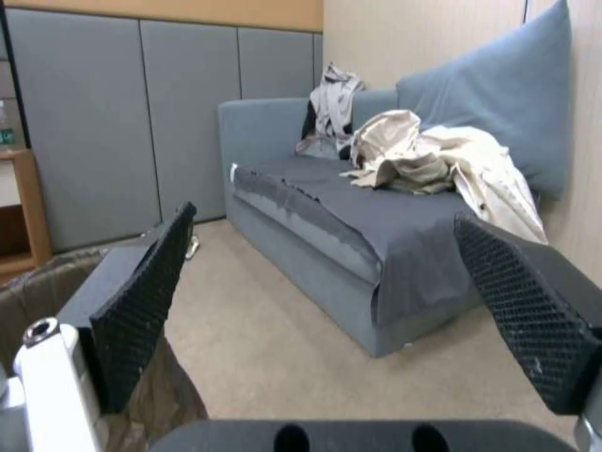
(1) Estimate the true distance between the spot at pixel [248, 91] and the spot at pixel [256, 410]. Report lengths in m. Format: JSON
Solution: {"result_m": 1.48}
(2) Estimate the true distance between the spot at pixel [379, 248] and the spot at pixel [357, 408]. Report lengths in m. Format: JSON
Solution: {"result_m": 0.27}
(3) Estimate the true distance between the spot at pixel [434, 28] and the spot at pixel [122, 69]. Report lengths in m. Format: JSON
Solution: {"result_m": 1.49}
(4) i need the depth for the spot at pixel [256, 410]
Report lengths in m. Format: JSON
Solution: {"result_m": 0.69}
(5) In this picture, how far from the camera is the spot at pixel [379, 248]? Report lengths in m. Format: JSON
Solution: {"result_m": 0.69}
